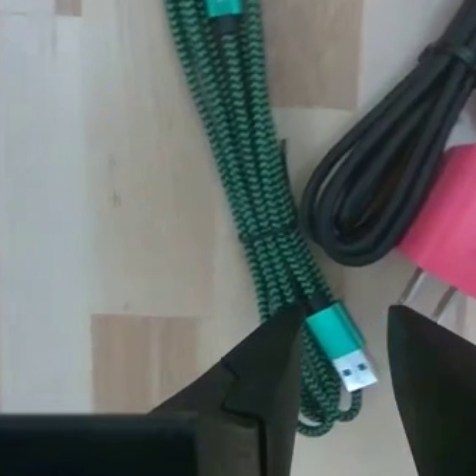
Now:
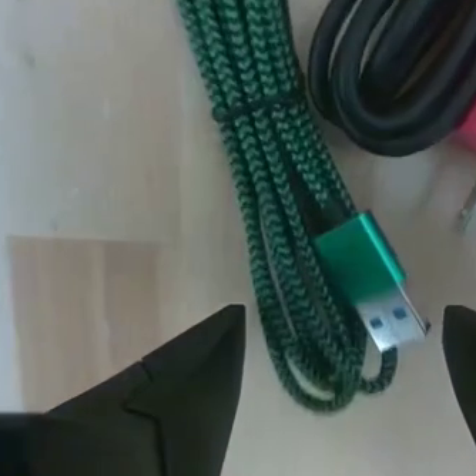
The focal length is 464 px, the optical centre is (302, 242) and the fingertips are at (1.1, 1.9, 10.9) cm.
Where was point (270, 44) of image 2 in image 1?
[276, 196]
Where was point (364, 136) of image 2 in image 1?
[336, 254]
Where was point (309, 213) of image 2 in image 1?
[302, 301]
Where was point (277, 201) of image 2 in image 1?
[281, 293]
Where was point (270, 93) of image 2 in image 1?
[276, 226]
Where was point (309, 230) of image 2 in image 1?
[303, 312]
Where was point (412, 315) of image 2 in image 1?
[370, 368]
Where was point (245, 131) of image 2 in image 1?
[260, 250]
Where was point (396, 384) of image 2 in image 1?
[361, 415]
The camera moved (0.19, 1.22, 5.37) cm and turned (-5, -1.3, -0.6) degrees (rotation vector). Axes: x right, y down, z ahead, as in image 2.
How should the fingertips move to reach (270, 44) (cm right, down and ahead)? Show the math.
In image 1: (276, 196)
Lens distortion: small
Without the rotation = (276, 196) rotated by (5, 1.3, 0.6) degrees = (287, 154)
Shift in y = 154 − 44 = 110 px
Pixels from centre = 154 − 242 = -88 px
Depth = (focal length × move down − pixels from centre × move ahead) ÷ shift = (464 × 1.22 − (-88) × 5.37) ÷ 110 = (566.08 − (-472.56)) ÷ 110 = 1038.64 ÷ 110 = 9.4 cm
Right of the camera = (x − centre x) × depth ÷ focal length = (270 − 302) × 9.4 ÷ 464 = -0.6 cm
Down from the camera = (y − centre y) × depth ÷ focal length = (44 − 242) × 9.4 ÷ 464 = -4.0 cm
From the fingertips = (right, down, depth) − fingertips = (-0.6, -4.0, 9.4) − (1.1, 1.9, 10.9) = (-1.7, -5.9, -1.5) cm
Between the fingers? no
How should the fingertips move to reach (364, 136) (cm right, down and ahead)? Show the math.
In image 1: (336, 254)
Lens distortion: small
Without the rotation = (336, 254) rotated by (5, 1.3, 0.6) degrees = (347, 214)
Shift in y = 214 − 136 = 78 px
Pixels from centre = 214 − 242 = -28 px
Depth = (focal length × move down − pixels from centre × move ahead) ÷ shift = (464 × 1.22 − (-28) × 5.37) ÷ 78 = (566.08 − (-150.36)) ÷ 78 = 716.44 ÷ 78 = 9.2 cm
Right of the camera = (x − centre x) × depth ÷ focal length = (364 − 302) × 9.2 ÷ 464 = 1.2 cm
Down from the camera = (y − centre y) × depth ÷ focal length = (136 − 242) × 9.2 ÷ 464 = -2.1 cm
From the fingertips = (right, down, depth) − fingertips = (1.2, -2.1, 9.2) − (1.1, 1.9, 10.9) = (0.1, -4.0, -1.7) cm
Between the fingers? no
